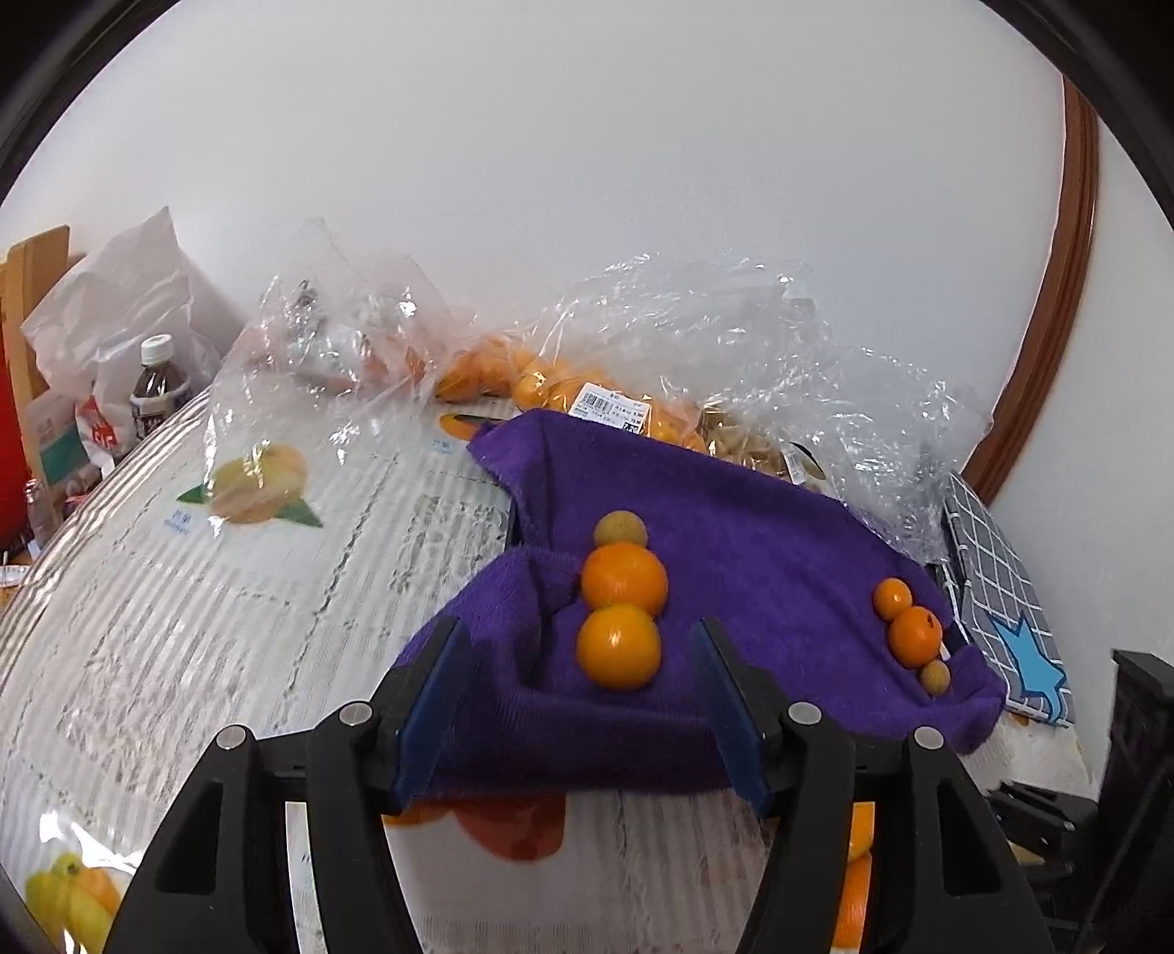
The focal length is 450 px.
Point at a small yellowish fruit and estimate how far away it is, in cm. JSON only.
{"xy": [621, 529], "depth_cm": 22.7}
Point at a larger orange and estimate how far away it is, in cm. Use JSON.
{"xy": [618, 646], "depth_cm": 16.0}
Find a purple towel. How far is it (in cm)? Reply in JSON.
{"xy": [734, 529], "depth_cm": 30.7}
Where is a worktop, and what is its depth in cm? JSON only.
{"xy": [221, 602], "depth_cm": 14.0}
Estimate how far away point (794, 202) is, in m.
0.349
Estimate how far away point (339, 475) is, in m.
0.229
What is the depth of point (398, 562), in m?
0.195
